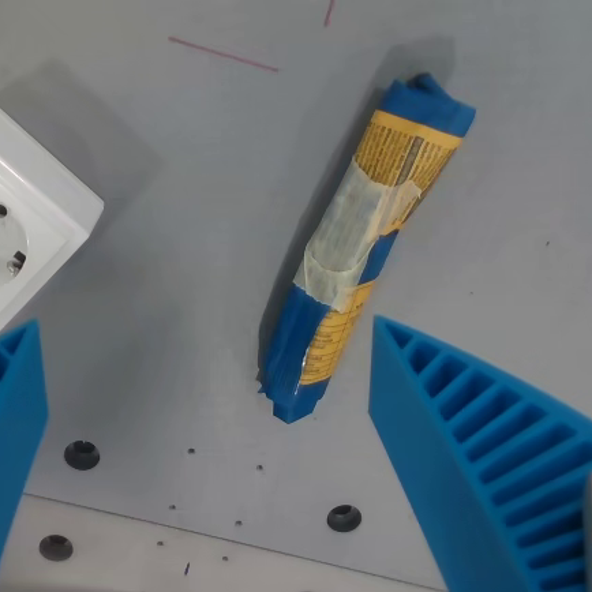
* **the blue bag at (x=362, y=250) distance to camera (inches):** 12.9
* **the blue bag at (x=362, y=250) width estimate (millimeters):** 33
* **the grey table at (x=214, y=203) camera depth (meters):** 0.355
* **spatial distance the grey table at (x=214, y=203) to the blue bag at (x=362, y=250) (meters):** 0.068
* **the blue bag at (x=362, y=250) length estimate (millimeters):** 145
